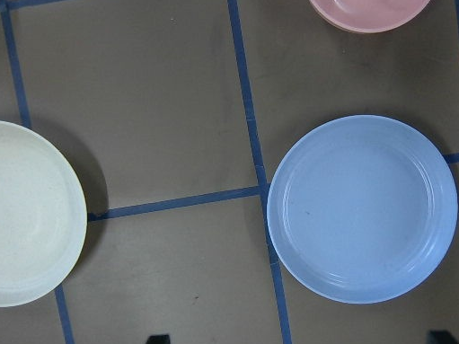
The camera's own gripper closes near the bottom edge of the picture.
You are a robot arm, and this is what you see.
fingers to the white plate @ x=362, y=205 forward along the approach axis: 30.1 cm
the pink plate @ x=356, y=3 lateral offset from the gripper axis: right by 8.2 cm
the pink plate @ x=356, y=3 camera depth: 43.6 cm
alignment offset from the tool axis to the white plate @ x=362, y=205: right by 9.4 cm, up by 0.9 cm
wrist image vertical delta from the gripper's centerline to the pink plate @ x=356, y=3: up by 22.2 cm
